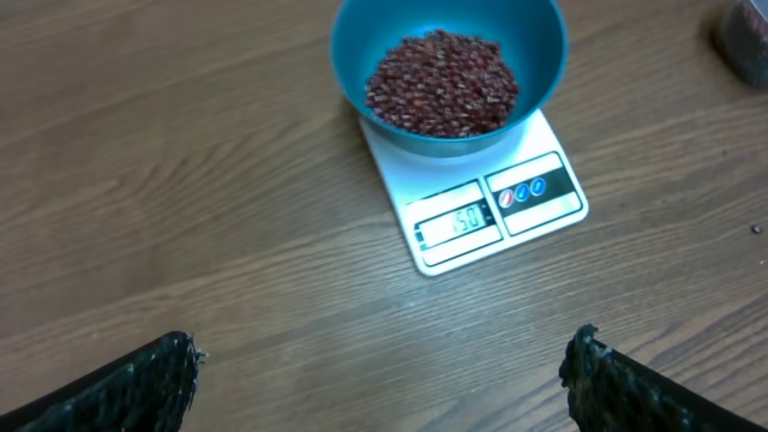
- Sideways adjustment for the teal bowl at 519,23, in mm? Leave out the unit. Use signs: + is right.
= +109
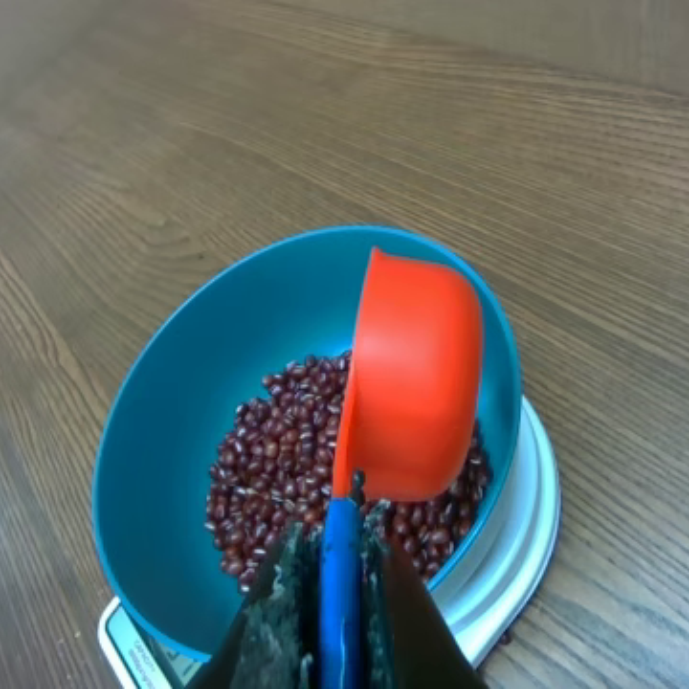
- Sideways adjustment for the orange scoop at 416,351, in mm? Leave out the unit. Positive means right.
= +13
